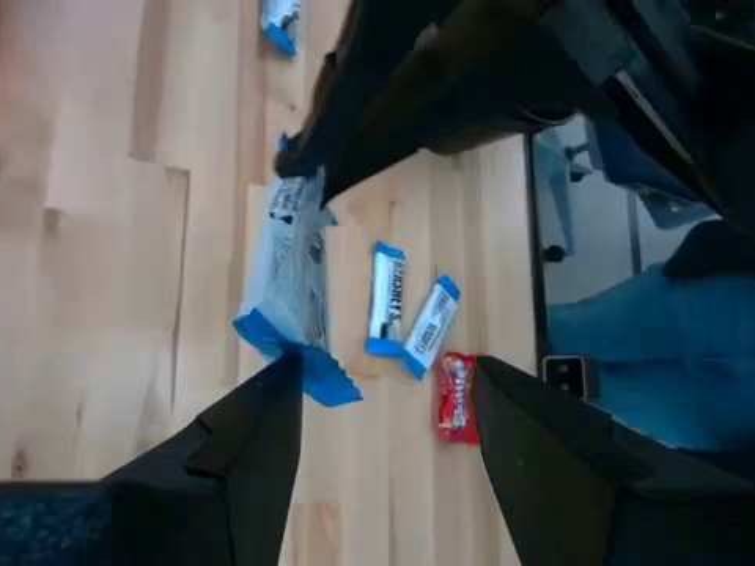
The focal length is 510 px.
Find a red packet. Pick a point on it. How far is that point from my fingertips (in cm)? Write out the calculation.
Where the fingertips would meet: at (389, 376), depth ≈ 11.0 cm
Red packet: at (455, 411), depth ≈ 43.8 cm
Forward = object depth − fingertip depth = 43.8 − 11.0 = 32.8 cm
Right of the fingertips ≈ 8.7 cm
Down from the fingertips ≈ 8.7 cm
Straight-line distance = √(forward² + right² + down²) = √(32.8² + 8.7² + 8.7²) = 35.0 cm
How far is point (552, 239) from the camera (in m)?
1.861
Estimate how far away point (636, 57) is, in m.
0.114
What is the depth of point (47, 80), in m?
0.324
